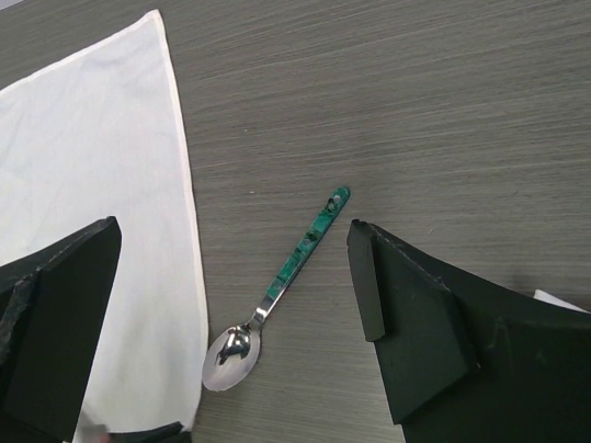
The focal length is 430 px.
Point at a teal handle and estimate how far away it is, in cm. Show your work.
Location: (336, 202)
Opposite edges: (270, 299), (346, 187)
Size in pixels = sqrt((346 - 270)^2 + (299 - 187)^2) = 135 px
Real size ≈ 11.8 cm
Depth = focal length * real size / size in pixels = 430 * 11.8 / 135 = 37.6 cm
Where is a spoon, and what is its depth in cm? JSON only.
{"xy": [234, 352], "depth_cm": 36.8}
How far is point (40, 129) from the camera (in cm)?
58.3
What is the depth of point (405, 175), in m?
0.355
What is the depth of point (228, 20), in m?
0.468
